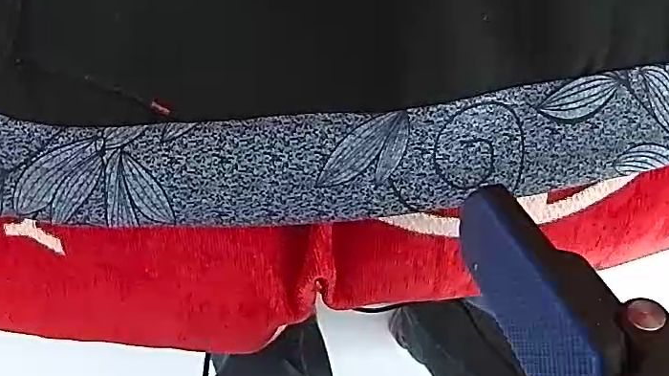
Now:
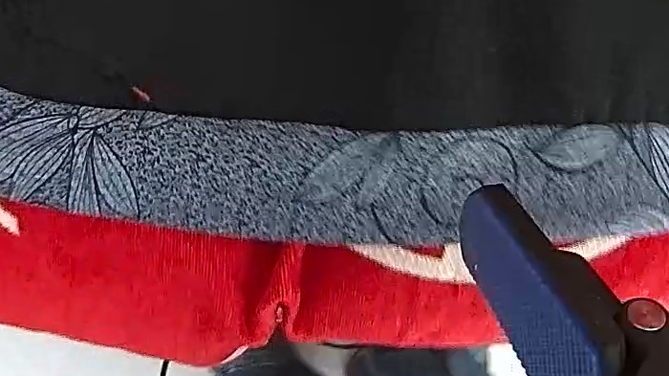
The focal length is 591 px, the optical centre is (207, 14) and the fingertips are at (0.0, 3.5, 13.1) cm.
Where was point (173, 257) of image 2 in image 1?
[212, 254]
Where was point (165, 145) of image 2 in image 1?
[190, 153]
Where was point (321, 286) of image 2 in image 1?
[354, 258]
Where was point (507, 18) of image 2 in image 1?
out of view
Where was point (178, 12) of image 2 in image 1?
[182, 26]
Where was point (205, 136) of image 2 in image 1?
[226, 139]
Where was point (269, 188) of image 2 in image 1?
[292, 177]
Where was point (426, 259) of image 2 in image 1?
[448, 220]
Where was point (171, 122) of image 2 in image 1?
[192, 130]
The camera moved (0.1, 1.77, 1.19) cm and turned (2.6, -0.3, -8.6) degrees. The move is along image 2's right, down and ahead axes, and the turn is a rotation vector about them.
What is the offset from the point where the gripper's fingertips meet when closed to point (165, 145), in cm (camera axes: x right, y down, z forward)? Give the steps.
In image 1: (190, 153)
Lens distortion: small
Without the rotation = (190, 153) rotated by (-2.6, 0.3, 8.6) degrees = (170, 178)
Shift in y = 178 - 145 = 33 px
Pixels from centre = 178 - 14 = 164 px
Depth = (focal length * move down - pixels from centre * move ahead) / shift = (591 * 1.77 - 164 * 1.19) / 33 = (1046.07 - 195.16) / 33 = 850.91 / 33 = 25.8 cm
Right of the camera ~ -1.9 cm
Down from the camera ~ 5.9 cm
Offset = (right, down, depth) - fingertips = (-1.9, 5.9, 25.8) - (0.0, 3.5, 13.1) = (-1.9, 2.4, 12.7) cm
Between the fingers? no
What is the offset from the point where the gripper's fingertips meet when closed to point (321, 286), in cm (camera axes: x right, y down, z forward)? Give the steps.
In image 1: (354, 258)
Lens distortion: significant, but it mostly cancels in the depth
Without the rotation = (354, 258) rotated by (-2.6, 0.3, 8.6) degrees = (319, 310)
Shift in y = 310 - 286 = 24 px
Pixels from centre = 310 - 14 = 296 px
Depth = (focal length * move down - pixels from centre * move ahead) / shift = (591 * 1.77 - 296 * 1.19) / 24 = (1046.07 - 352.24) / 24 = 693.83 / 24 = 28.9 cm
Right of the camera ~ 6.1 cm
Down from the camera ~ 14.6 cm
Offset = (right, down, depth) - fingertips = (6.1, 14.6, 28.9) - (0.0, 3.5, 13.1) = (6.1, 11.1, 15.8) cm
Between the fingers? no
